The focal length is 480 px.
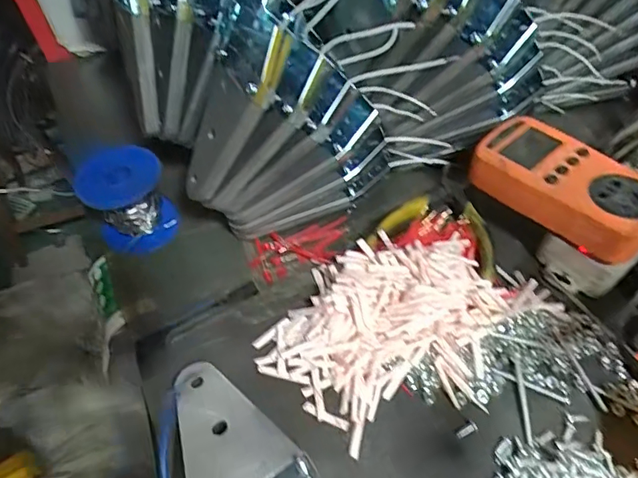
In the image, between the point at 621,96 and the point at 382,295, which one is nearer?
the point at 382,295

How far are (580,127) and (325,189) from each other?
0.287m

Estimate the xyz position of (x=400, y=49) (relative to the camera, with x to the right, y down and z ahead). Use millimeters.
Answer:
(61, -142, 358)

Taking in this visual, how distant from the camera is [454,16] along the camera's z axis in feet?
1.120

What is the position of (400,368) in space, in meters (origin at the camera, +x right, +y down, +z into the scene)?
(0.054, 0.086, 0.320)

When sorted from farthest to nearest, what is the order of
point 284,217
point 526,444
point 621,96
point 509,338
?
point 621,96, point 284,217, point 509,338, point 526,444

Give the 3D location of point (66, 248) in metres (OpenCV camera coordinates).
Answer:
(-0.721, 0.028, 1.369)

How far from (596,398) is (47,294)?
1.222 meters

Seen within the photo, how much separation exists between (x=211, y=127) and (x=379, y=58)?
134 mm

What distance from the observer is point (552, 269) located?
1.188 feet

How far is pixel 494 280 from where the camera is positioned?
34.9 centimetres

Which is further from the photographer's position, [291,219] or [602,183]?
[291,219]

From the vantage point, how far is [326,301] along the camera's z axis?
336 mm

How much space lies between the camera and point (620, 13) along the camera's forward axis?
1.353 ft

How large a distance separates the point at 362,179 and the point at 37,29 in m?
0.418

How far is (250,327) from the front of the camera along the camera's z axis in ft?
1.131

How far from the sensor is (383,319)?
0.327 metres

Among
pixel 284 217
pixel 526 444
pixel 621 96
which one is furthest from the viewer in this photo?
pixel 621 96

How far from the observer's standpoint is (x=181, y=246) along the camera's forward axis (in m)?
0.407

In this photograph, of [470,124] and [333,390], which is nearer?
[333,390]

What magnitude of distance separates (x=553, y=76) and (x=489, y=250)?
7.68 inches

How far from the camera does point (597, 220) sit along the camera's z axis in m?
0.317

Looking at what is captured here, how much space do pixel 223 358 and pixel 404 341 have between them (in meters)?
0.125
